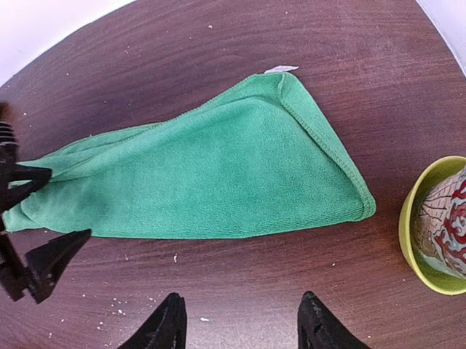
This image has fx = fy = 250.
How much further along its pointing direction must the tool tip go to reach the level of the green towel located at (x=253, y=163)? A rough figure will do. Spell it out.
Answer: Fifteen centimetres
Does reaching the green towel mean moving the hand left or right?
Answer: Right
